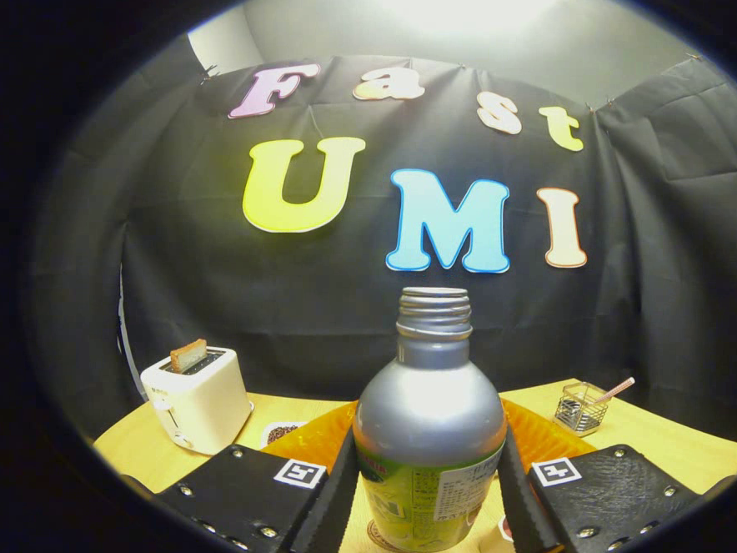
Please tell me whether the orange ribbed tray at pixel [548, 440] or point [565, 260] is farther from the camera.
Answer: point [565, 260]
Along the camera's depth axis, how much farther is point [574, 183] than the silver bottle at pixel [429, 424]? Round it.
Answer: ~0.60 m
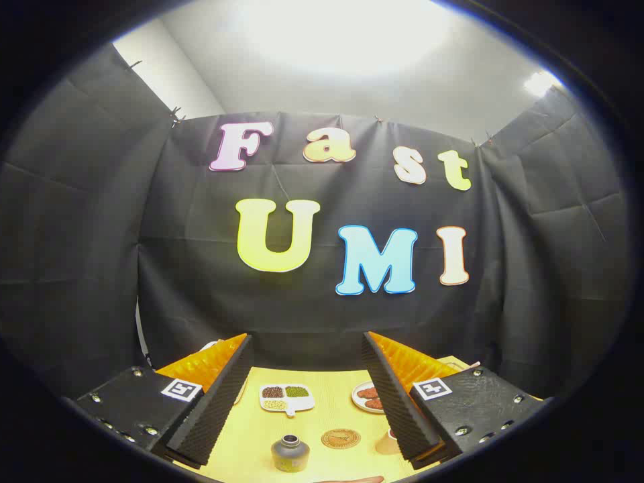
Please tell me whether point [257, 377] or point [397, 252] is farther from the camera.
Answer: point [397, 252]
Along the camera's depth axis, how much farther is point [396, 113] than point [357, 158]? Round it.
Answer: ~0.39 m
